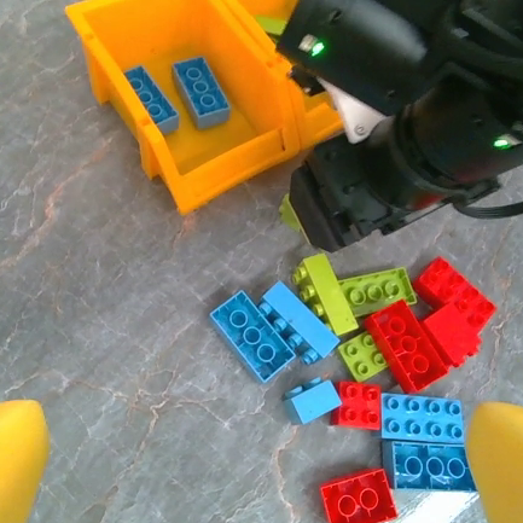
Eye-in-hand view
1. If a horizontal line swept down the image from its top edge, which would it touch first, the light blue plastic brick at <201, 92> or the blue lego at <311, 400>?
The light blue plastic brick
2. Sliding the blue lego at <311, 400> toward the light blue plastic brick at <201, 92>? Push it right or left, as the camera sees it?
Left
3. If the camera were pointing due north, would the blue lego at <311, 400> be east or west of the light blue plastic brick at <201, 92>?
East
